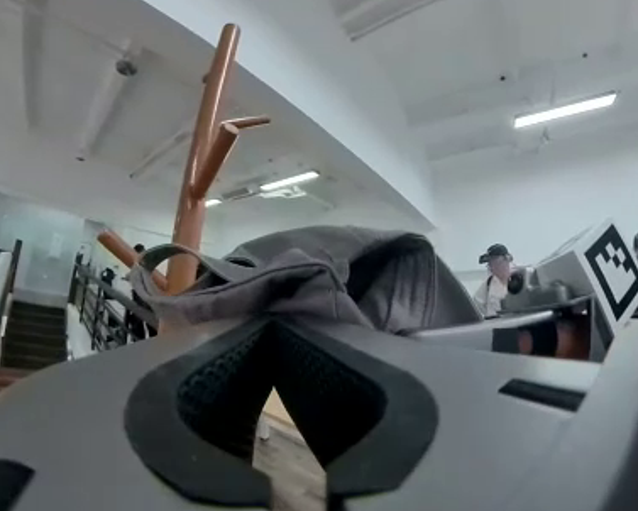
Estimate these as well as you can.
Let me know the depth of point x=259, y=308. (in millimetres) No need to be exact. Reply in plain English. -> Point x=259, y=308 has a depth from the camera of 113 millimetres.
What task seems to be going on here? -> The gripper seems to be hanging a grey cap on a wooden rack or taking it off.
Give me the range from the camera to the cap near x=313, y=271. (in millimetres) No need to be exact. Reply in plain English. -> The camera's distance to the cap near x=313, y=271 comes out to 113 millimetres.
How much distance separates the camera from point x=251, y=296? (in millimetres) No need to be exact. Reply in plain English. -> The camera depth at point x=251, y=296 is 111 millimetres.
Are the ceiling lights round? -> No, they are long and straight.
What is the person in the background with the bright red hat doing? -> The hat on the person in the background is black, not bright red, and it isn't clear what they are doing.
